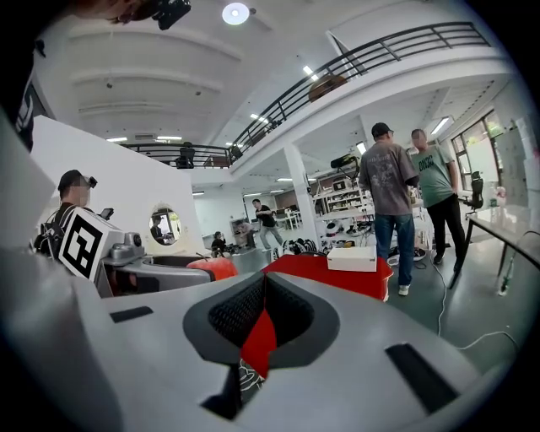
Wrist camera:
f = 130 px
### Distance, the spot at pixel (301, 258) to the apple at pixel (213, 267)? Report lengths in meters. Digits only.
0.82

### Estimate the real-world distance between the white box at pixel (353, 257) and the spot at pixel (336, 253). Report lengths in meters. Digits only.
0.11

### Taking the white box at pixel (353, 257) as the closer one, how much farther is the spot at pixel (300, 130)? Report lengths in meters. Digits only.
1.62

### How far do you reckon the spot at pixel (300, 130) is from the spot at pixel (309, 243)? Report lengths in meters. Digits only.
2.15

### In this picture, how far from the camera is the spot at pixel (301, 191)? Report lengths in meters. Digits only.
2.44

### the apple at pixel (213, 267) vs the spot at pixel (336, 253), which is further away
spot at pixel (336, 253)

### What is the distance between the camera and the spot at pixel (309, 243)? Report lengths in meters. Digits only.
2.29

